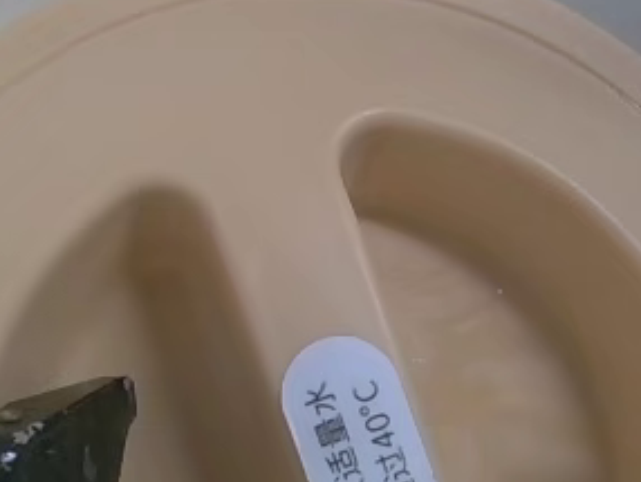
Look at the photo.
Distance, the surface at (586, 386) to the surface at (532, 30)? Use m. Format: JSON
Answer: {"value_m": 0.048}
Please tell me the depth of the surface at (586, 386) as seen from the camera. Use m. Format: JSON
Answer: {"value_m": 0.117}
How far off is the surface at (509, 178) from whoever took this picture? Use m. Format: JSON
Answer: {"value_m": 0.114}
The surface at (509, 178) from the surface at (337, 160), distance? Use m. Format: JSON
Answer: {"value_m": 0.022}
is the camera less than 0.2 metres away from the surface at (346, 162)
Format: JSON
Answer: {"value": true}
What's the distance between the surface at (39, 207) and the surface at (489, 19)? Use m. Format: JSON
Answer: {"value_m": 0.062}
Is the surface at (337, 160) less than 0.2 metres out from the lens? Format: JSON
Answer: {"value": true}
